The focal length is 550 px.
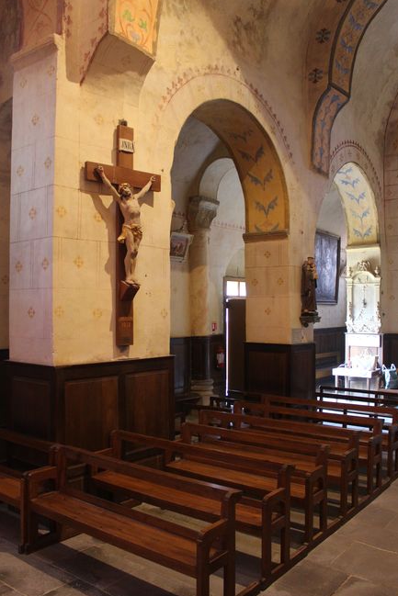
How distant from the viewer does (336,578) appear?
379 centimetres

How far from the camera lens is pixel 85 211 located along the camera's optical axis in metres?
5.03

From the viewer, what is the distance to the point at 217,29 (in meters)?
6.77

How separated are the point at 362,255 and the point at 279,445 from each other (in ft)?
25.3

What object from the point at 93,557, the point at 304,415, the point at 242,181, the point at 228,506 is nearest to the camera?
the point at 228,506

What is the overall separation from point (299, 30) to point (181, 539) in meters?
7.33

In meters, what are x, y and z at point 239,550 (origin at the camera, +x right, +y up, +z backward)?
(0.31, -1.91, -4.22)

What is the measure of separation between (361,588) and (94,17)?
5.04m

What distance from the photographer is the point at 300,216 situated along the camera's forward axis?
330 inches

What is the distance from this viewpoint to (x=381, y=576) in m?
3.82

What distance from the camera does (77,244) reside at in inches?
196

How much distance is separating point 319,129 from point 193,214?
112 inches

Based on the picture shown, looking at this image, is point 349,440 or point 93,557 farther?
point 349,440

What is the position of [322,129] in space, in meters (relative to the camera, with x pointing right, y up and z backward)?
(1.96, 2.68, -8.80)

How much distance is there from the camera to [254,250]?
331 inches

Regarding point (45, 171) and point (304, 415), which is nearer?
point (45, 171)

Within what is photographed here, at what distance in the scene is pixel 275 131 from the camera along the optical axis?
25.8 feet

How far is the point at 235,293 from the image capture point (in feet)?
39.4

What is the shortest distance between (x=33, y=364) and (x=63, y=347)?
33cm

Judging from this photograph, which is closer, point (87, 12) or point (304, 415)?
point (87, 12)

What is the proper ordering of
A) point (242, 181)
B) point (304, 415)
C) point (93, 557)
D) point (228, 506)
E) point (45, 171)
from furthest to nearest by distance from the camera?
point (242, 181) → point (304, 415) → point (45, 171) → point (93, 557) → point (228, 506)

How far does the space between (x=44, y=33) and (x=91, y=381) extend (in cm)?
322

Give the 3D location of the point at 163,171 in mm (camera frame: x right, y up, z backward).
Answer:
(-380, 1347, -5865)
